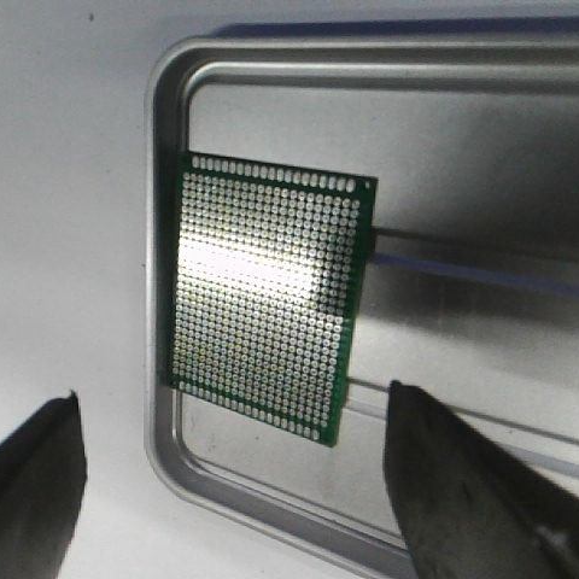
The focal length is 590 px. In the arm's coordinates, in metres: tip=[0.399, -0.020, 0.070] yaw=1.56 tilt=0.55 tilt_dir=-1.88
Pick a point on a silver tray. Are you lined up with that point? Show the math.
Silver tray: at (481, 133)
Spot straight below the gripper: (343, 349)
Gap right in the image: about 0.032 m
Gap up in the image: about 0.057 m
Image right, in the arm's axes = (cos(yaw), sin(yaw)) = (cos(1.56), sin(1.56)) = (0.011, 1.000)
Image up, in the arm's axes = (-sin(yaw), cos(yaw)) = (-1.000, 0.011)
Move = gap right * image right + gap up * image up = 0.032 * (0.011, 1.000) + 0.057 * (-1.000, 0.011) = (-0.057, 0.033) m
Goal = tip + move = (0.399, -0.020) + (-0.057, 0.033) = (0.342, 0.013) m
Distance to move = sqrt((-0.057)^2 + 0.033^2) = 0.066 m
Lined up (within 0.02 m)? 0.066 >= 0.02, so no
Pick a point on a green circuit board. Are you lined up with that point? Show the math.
Green circuit board: at (275, 246)
Spot straight below the gripper: (343, 349)
Gap right in the image: about -0.020 m
Gap up in the image: about 0.028 m
Image right, in the arm's axes = (cos(yaw), sin(yaw)) = (cos(1.56), sin(1.56)) = (0.011, 1.000)
Image up, in the arm's axes = (-sin(yaw), cos(yaw)) = (-1.000, 0.011)
Move = gap right * image right + gap up * image up = -0.020 * (0.011, 1.000) + 0.028 * (-1.000, 0.011) = (-0.028, -0.020) m
Goal = tip + move = (0.399, -0.020) + (-0.028, -0.020) = (0.371, -0.040) m
Distance to move = sqrt((-0.028)^2 + (-0.020)^2) = 0.034 m
Lined up (within 0.02 m)? 0.034 >= 0.02, so no
